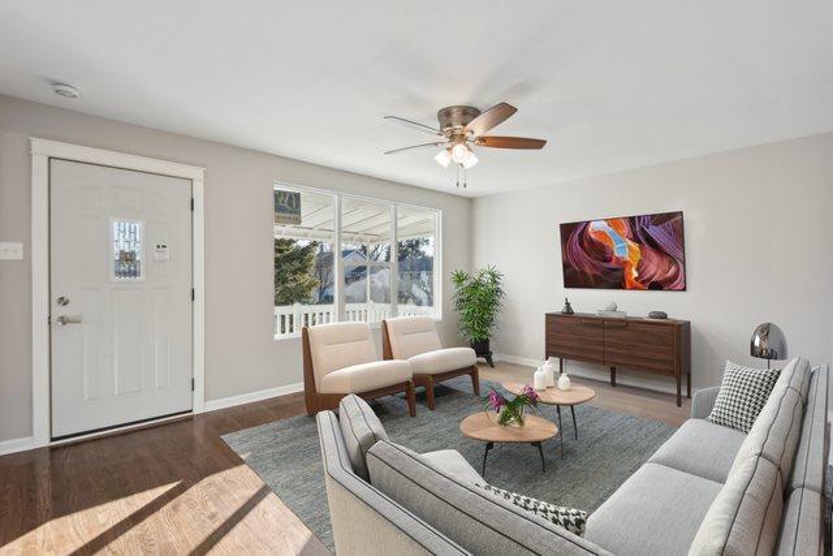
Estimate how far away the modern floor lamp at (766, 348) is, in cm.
291.2
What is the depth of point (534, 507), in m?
1.100
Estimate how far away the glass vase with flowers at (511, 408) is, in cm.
259.4
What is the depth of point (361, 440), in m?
1.347
